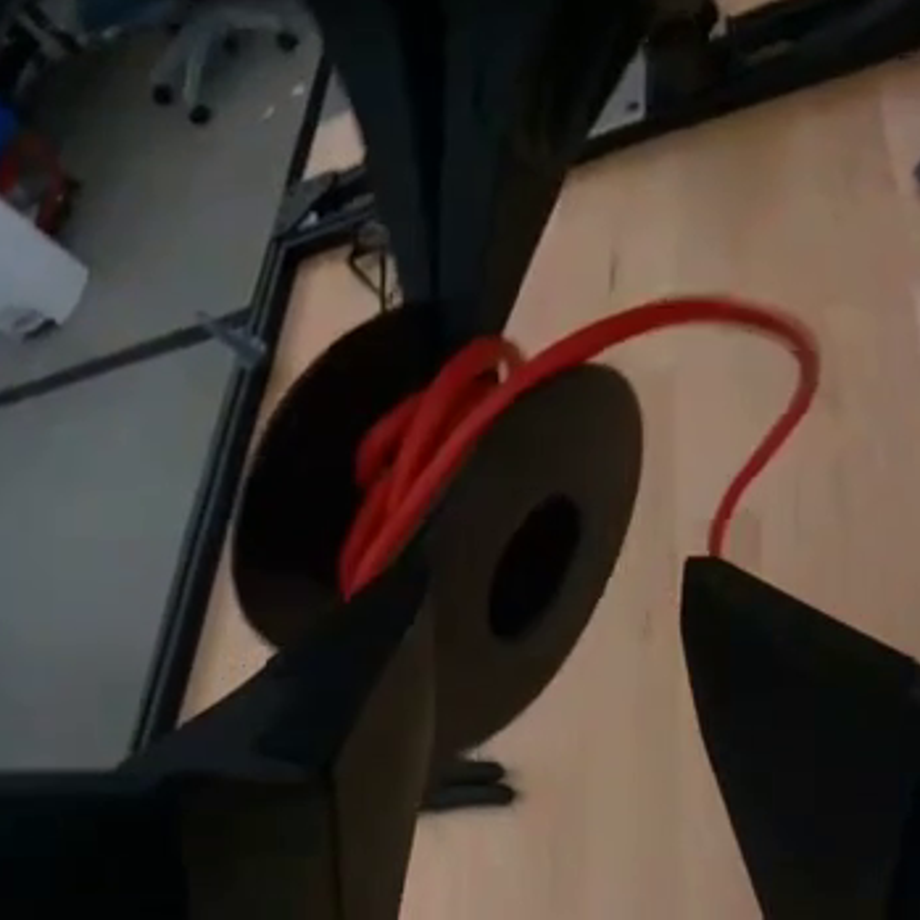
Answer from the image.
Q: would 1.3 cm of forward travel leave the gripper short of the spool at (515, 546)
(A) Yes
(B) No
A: A
